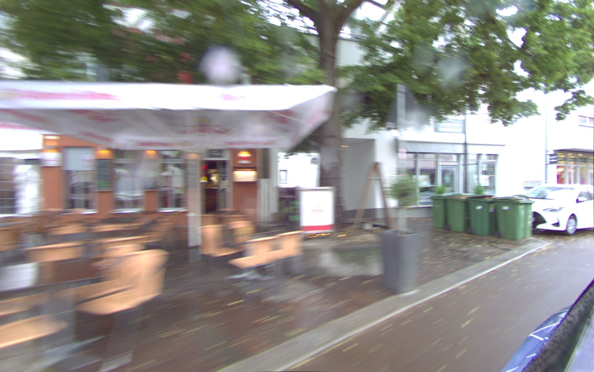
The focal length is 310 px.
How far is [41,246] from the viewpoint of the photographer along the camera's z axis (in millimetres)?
9066

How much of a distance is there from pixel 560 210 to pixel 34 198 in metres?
15.4

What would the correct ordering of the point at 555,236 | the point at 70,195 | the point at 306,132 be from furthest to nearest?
the point at 70,195 → the point at 555,236 → the point at 306,132

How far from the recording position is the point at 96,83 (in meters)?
3.40

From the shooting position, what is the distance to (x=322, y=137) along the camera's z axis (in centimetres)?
623

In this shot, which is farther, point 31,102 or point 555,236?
point 555,236

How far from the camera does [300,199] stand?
17.2ft

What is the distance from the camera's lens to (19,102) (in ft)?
10.6

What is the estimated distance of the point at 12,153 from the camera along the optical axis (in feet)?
30.6

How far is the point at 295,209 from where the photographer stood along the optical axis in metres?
5.60

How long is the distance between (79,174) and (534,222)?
13325 millimetres

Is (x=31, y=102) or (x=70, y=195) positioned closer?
(x=31, y=102)

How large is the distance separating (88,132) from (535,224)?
38.9 ft

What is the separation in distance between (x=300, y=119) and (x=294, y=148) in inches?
38.3

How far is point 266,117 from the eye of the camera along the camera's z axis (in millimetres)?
6205

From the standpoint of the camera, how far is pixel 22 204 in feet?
30.9

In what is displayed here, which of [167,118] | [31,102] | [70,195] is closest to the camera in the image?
[31,102]

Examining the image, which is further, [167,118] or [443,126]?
[443,126]

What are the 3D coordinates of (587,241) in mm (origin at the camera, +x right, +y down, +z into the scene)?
(7525, 1449, 7847)

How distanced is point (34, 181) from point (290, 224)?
8223mm

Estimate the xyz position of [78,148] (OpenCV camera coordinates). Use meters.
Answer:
(-6.55, -1.01, 9.40)

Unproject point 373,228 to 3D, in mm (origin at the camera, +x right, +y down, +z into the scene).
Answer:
(1722, 942, 6538)

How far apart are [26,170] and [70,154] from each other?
4.90ft
